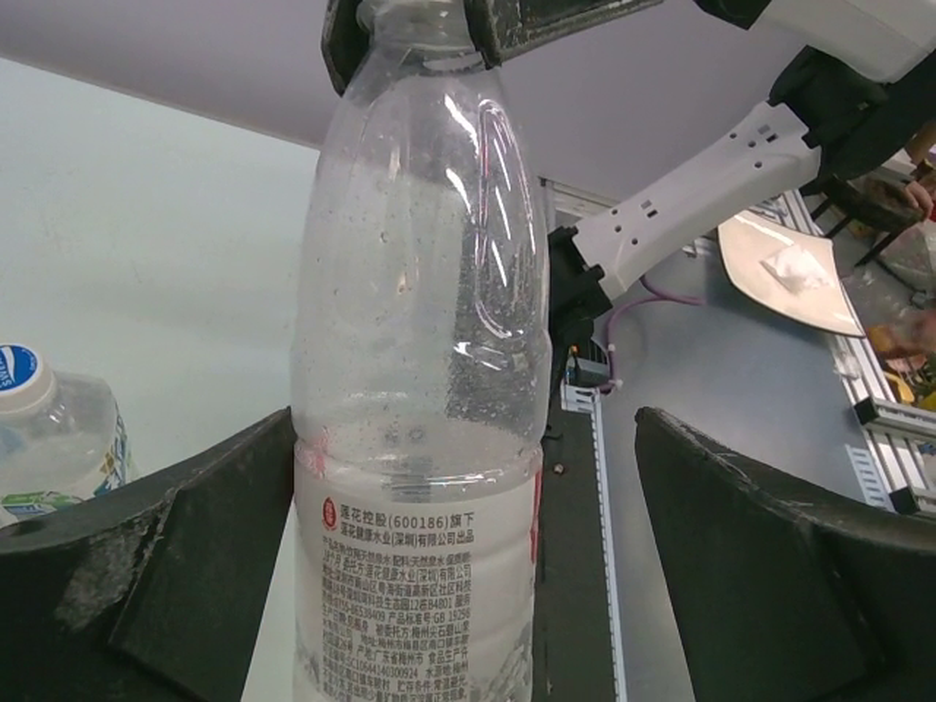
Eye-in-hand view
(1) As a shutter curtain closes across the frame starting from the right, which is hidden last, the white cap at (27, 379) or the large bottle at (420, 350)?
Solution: the white cap
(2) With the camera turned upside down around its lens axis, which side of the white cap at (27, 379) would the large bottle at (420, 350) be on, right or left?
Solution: left
